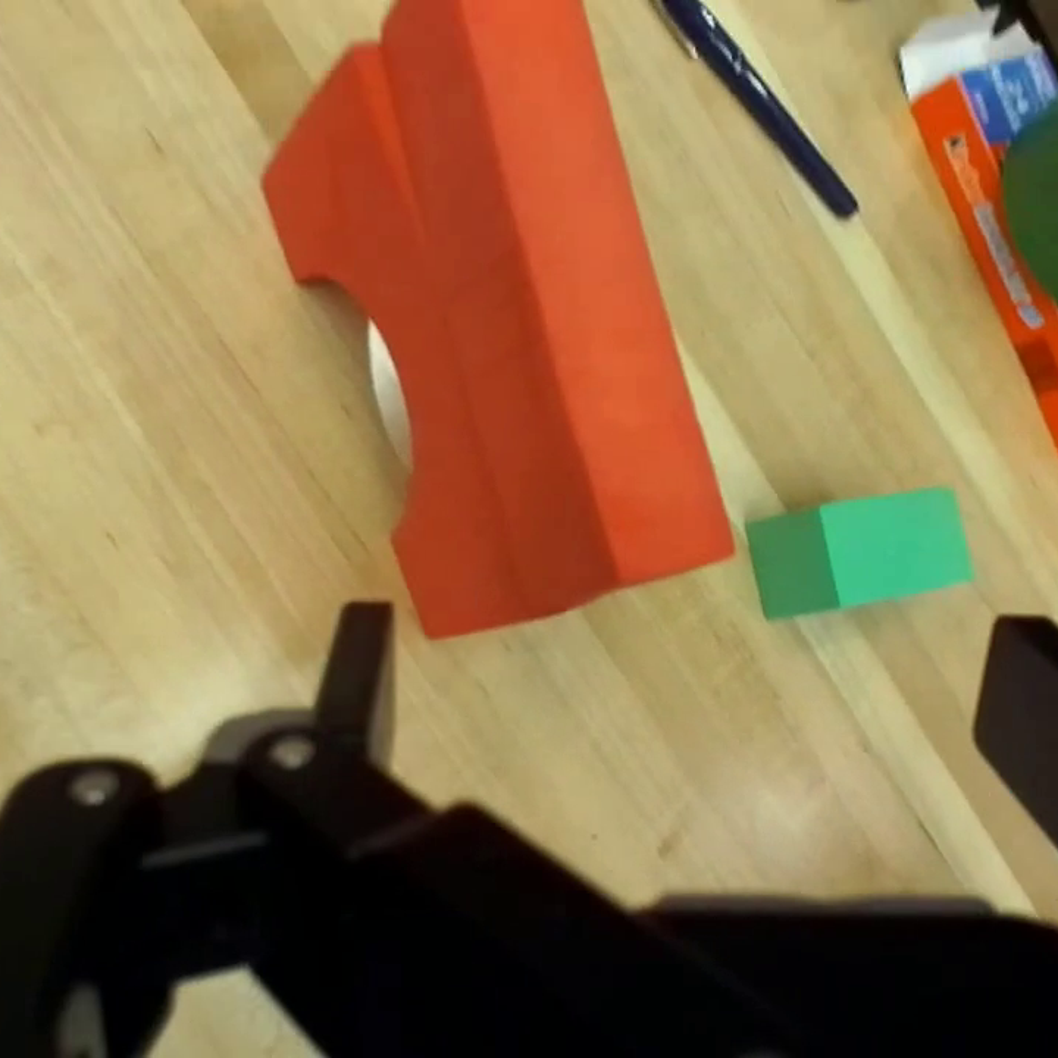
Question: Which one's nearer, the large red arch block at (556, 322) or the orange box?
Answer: The large red arch block.

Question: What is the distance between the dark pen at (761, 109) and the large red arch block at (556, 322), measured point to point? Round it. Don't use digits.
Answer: Twenty-six centimetres.

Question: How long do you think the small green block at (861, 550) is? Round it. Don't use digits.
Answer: Eight centimetres.

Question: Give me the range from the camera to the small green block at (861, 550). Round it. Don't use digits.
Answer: Thirty-eight centimetres.

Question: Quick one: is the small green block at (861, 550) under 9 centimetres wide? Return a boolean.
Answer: True

